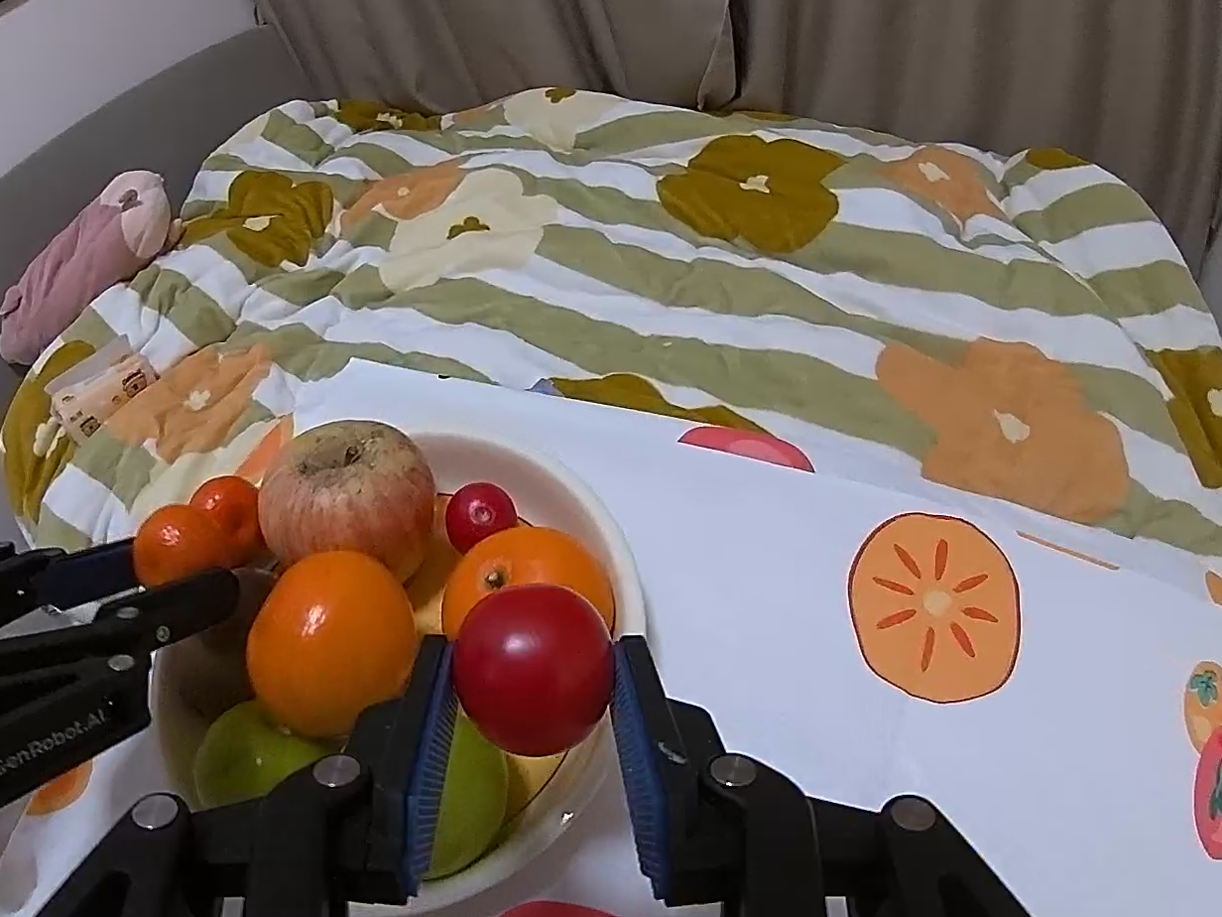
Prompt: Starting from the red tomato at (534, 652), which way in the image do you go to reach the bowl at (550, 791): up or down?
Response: down

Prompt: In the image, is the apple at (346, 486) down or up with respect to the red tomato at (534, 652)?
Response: up

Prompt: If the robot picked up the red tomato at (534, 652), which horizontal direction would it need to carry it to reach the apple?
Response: left

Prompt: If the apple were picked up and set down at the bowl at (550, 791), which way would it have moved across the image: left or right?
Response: right

